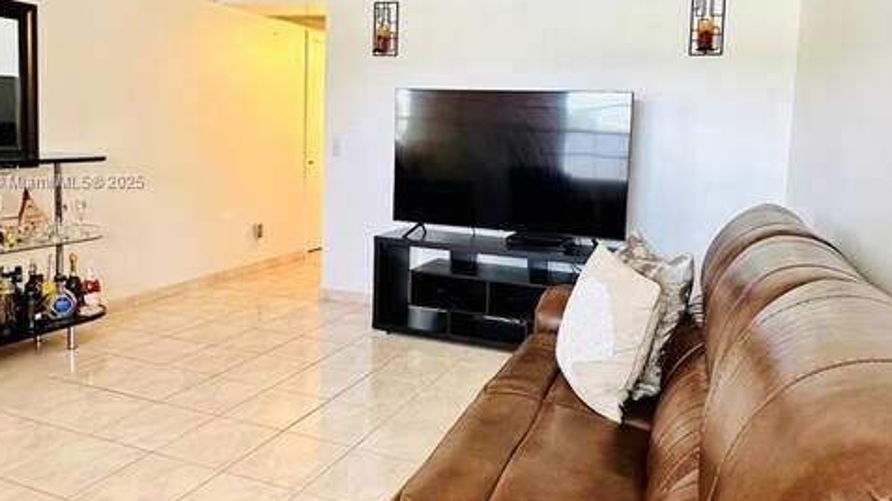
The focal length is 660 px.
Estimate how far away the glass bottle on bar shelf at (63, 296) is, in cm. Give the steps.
Edges: (62, 274), (62, 324)
Actual span ≈ 26.9 cm
Apparent span = 324 - 274 = 50 px
Distance from the camera = focal length · actual span / apparent span = 660 · 26.9 / 50 = 355.1 cm
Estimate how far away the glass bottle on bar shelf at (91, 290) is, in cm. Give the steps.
Edges: (93, 259), (90, 321)
Actual span ≈ 34.4 cm
Apparent span = √((93 - 90)² + (321 - 259)²) = 62 px
Distance from the camera = focal length · actual span / apparent span = 660 · 34.4 / 62 = 366.2 cm
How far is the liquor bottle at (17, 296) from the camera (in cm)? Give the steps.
Edges: (17, 264), (17, 335)
Actual span ≈ 37.1 cm
Apparent span = 335 - 264 = 71 px
Distance from the camera = focal length · actual span / apparent span = 660 · 37.1 / 71 = 344.9 cm
